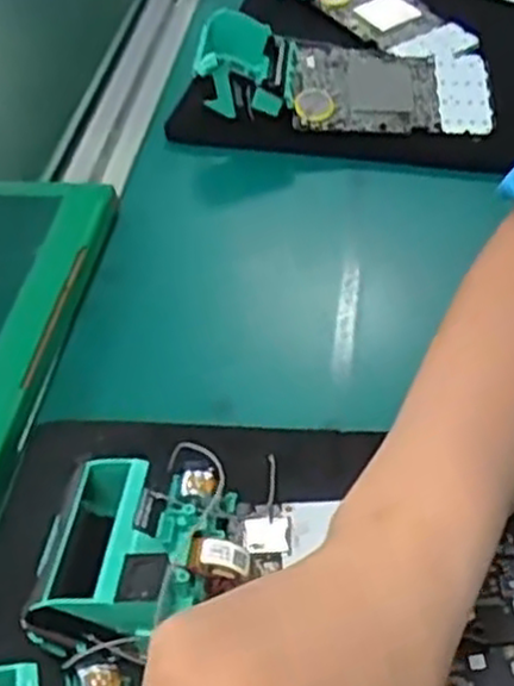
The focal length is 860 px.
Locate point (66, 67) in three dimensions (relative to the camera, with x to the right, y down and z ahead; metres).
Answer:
(-0.248, -0.365, 1.256)

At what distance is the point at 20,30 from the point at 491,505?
40.57 inches

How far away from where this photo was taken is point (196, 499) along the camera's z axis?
0.32 meters

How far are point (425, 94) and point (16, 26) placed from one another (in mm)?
713

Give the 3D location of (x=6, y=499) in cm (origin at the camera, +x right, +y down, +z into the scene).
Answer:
(-10.1, 6.5, 36.6)

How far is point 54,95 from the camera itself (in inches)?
50.71

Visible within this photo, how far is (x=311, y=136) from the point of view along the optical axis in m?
0.55

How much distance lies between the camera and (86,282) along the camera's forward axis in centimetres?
47.1

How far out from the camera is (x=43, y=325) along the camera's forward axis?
444 mm

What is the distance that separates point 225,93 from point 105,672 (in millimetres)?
382

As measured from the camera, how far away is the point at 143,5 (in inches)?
28.88

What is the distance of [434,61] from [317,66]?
7.7 cm

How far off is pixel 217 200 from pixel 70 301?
4.89 inches

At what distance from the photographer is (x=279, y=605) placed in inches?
8.79

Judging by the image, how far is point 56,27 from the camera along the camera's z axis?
1.18 m

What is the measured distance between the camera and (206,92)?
0.56m

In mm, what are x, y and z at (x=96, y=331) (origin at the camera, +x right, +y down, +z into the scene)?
(-83, -4, 476)

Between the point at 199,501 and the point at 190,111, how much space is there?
1.066 ft
